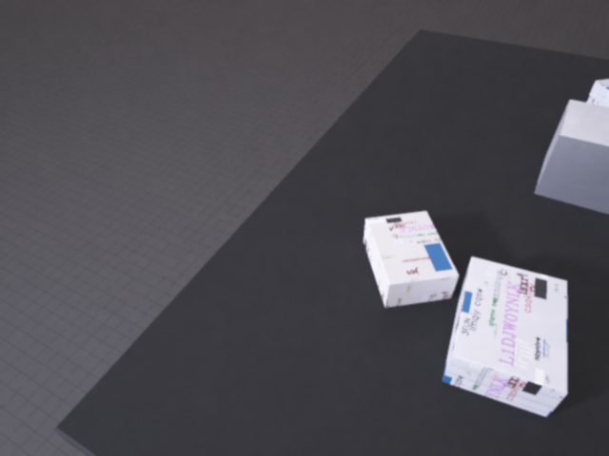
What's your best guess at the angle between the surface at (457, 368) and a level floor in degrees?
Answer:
About 90 deg.
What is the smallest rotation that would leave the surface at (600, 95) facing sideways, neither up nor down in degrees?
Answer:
About 0 deg.
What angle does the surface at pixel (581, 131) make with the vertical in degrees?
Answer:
About 90 deg.
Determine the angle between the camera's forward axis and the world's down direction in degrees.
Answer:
About 45 deg.
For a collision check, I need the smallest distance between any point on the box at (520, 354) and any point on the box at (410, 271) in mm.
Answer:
About 7 millimeters.
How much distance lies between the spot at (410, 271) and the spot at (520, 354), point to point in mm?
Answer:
About 102 millimeters.
